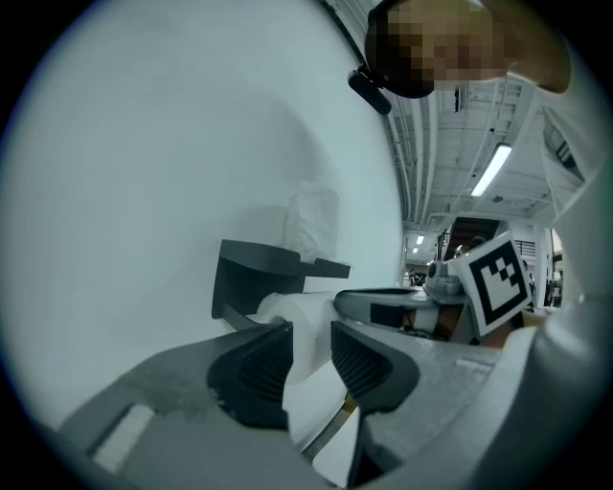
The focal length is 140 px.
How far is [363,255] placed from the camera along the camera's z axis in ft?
1.922

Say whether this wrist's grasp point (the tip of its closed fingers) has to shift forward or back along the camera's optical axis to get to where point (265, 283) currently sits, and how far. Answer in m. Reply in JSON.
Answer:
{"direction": "forward", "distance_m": 0.098}

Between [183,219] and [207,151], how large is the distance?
0.266 ft

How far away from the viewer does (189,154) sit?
11.2 cm

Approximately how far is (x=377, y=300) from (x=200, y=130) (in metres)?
0.269

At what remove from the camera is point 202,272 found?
139 mm

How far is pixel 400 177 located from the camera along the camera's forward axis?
1.844m

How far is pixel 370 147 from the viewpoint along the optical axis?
625 millimetres

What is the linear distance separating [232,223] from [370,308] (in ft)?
0.611

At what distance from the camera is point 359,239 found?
0.530 meters

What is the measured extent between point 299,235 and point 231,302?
124 millimetres

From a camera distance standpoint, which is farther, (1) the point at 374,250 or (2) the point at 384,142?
(2) the point at 384,142

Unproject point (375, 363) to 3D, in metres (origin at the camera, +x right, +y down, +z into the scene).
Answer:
(0.031, 0.054, 0.052)

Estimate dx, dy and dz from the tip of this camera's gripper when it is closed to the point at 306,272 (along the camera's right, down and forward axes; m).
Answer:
(-0.011, -0.028, 0.025)

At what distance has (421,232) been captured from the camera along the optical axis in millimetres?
3289

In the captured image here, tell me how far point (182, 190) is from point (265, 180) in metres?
0.111

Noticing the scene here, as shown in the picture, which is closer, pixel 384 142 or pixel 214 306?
pixel 214 306

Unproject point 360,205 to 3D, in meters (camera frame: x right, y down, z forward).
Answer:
(0.195, -0.152, 0.515)

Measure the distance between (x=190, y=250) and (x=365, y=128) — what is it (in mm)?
829

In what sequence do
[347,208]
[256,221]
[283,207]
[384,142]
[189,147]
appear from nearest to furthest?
[189,147] < [256,221] < [283,207] < [347,208] < [384,142]

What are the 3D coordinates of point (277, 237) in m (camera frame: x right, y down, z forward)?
(-0.049, -0.012, 0.223)

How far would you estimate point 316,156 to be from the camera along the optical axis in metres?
0.282

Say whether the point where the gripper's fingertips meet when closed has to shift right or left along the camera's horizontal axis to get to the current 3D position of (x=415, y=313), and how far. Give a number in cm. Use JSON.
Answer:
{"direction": "right", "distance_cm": 9.5}

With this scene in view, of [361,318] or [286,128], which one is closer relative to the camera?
[361,318]

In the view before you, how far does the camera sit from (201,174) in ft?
0.418

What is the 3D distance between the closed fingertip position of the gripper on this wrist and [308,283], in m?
0.191

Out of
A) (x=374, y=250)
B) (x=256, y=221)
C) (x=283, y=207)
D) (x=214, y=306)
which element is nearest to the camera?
(x=214, y=306)
